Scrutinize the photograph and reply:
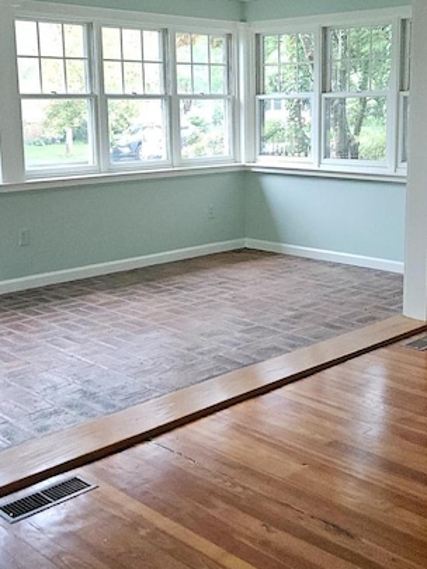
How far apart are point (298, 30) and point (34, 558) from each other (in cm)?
558

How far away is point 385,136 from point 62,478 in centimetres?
448

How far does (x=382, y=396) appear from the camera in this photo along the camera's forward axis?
11.3 ft

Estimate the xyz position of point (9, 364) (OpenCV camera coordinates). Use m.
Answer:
(-1.11, 0.43, 4.11)

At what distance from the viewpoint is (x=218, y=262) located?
6.81 metres

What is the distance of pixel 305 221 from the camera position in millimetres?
6897

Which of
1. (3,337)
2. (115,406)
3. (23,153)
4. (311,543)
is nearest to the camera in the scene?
(311,543)

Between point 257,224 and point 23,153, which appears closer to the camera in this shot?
point 23,153

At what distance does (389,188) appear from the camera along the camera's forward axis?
6.20m

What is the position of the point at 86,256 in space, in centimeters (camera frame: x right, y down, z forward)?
(-106, -25, 626)

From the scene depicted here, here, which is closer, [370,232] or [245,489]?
[245,489]

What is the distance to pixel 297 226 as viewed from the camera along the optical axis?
22.9 ft

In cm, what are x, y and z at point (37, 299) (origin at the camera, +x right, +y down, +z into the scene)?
(-131, 11, 557)

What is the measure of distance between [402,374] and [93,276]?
3.27 metres

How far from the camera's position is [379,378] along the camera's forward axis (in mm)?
3682

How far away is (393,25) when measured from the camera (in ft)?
19.7

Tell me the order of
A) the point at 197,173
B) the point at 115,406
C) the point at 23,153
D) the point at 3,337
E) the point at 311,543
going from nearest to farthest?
1. the point at 311,543
2. the point at 115,406
3. the point at 3,337
4. the point at 23,153
5. the point at 197,173

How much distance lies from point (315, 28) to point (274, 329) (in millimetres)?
3246

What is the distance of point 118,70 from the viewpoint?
20.7ft

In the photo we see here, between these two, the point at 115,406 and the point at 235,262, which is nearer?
the point at 115,406

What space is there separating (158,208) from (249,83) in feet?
5.39

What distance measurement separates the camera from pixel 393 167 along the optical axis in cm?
622

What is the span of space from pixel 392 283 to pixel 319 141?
1.64 meters
